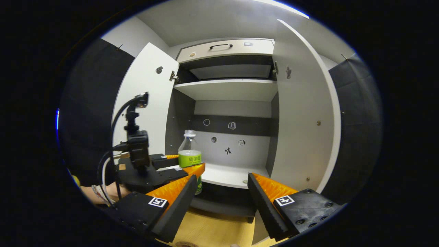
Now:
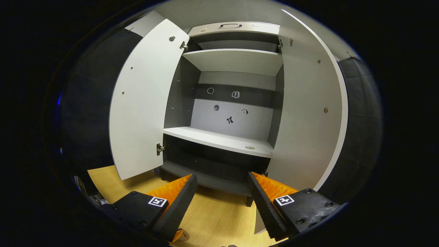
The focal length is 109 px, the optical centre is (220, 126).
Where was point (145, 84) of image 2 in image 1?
[140, 127]
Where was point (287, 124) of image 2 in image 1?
[280, 167]
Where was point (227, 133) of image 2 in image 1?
[226, 164]
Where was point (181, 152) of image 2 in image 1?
hidden
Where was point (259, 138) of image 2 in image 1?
[257, 166]
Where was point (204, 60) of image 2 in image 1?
[197, 90]
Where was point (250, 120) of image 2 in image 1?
[248, 150]
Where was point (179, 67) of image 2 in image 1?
[172, 101]
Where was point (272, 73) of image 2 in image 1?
[268, 98]
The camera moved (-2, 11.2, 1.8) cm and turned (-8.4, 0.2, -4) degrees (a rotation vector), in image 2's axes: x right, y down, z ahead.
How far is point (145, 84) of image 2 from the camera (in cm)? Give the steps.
In image 1: (140, 127)
Lens distortion: too large to triangulate
Estimated depth: about 30.8 cm
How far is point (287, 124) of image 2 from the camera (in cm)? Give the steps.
In image 1: (280, 167)
Lens distortion: too large to triangulate
Estimated depth: about 25.6 cm
